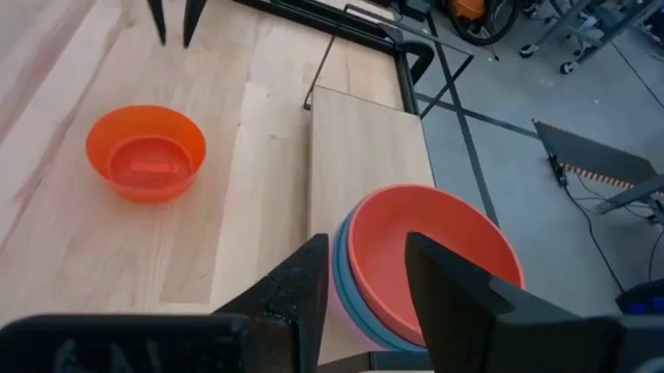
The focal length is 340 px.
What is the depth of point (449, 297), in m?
0.074
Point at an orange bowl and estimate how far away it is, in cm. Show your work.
Location: (146, 141)
Endpoints: (112, 184), (182, 114)
Size in the image = √((182 - 112)² + (184 - 114)²) = 99 px
True size ≈ 11.3 cm
Distance = focal length · true size / size in the image = 340 · 11.3 / 99 = 38.8 cm
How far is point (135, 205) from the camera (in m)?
0.375
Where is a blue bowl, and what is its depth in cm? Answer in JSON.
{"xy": [363, 316], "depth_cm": 24.9}
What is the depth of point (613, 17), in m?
3.293
